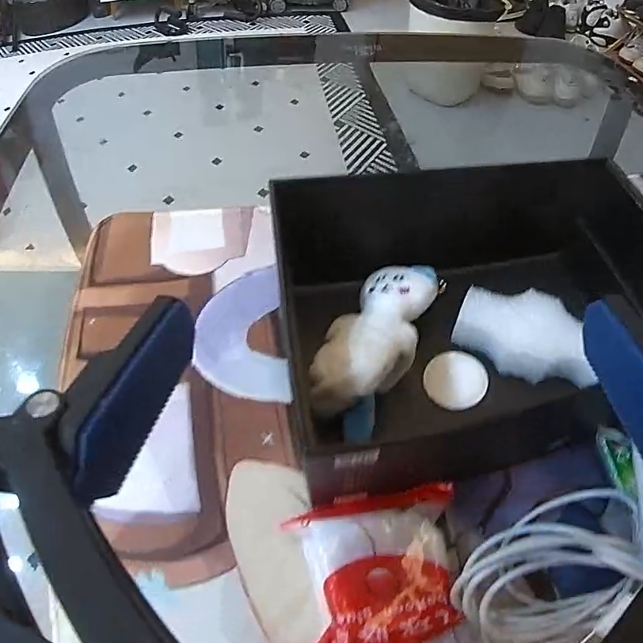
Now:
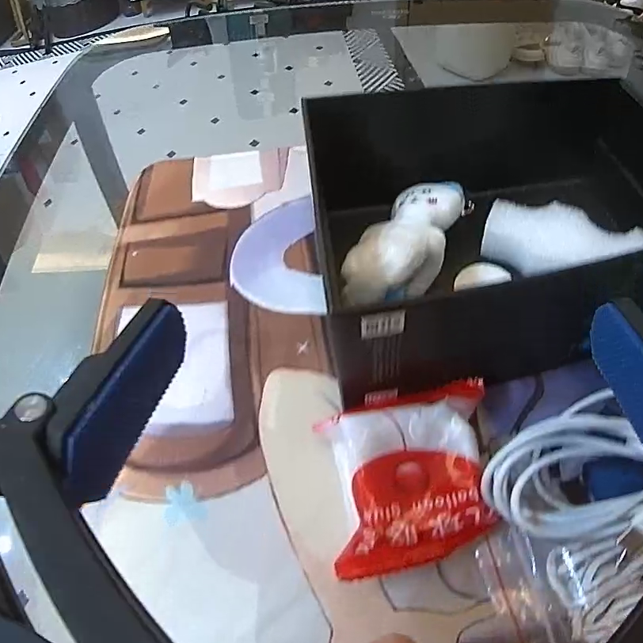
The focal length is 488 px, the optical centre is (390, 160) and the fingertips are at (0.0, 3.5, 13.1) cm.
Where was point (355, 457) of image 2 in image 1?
[326, 562]
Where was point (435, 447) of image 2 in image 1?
[405, 552]
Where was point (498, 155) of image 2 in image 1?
[473, 231]
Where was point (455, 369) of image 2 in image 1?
[425, 471]
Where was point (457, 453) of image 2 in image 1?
[426, 559]
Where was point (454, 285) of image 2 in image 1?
[423, 378]
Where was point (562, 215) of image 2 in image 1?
[538, 305]
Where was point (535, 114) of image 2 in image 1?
[514, 193]
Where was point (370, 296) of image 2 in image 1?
[339, 405]
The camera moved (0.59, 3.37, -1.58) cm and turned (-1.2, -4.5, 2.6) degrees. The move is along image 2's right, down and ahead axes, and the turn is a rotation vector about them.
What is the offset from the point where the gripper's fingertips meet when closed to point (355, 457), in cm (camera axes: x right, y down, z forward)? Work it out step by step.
In image 1: (326, 562)
Lens distortion: too large to triangulate
Estimated depth ≈ 14.0 cm
Right of the camera ≈ -1.2 cm
Down from the camera ≈ 9.8 cm
From the fingertips = (right, down, depth) − fingertips = (-1.2, 9.8, 14.0) − (0.0, 3.5, 13.1) = (-1.2, 6.3, 0.9) cm
Is that point where the fingertips would close? no
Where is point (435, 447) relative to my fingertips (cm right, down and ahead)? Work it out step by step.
In image 1: (405, 552)
Lens distortion: too large to triangulate
Estimated depth ≈ 14.4 cm
Right of the camera ≈ 1.5 cm
Down from the camera ≈ 9.7 cm
From the fingertips = (right, down, depth) − fingertips = (1.5, 9.7, 14.4) − (0.0, 3.5, 13.1) = (1.5, 6.2, 1.3) cm
Is that point where the fingertips would close? no
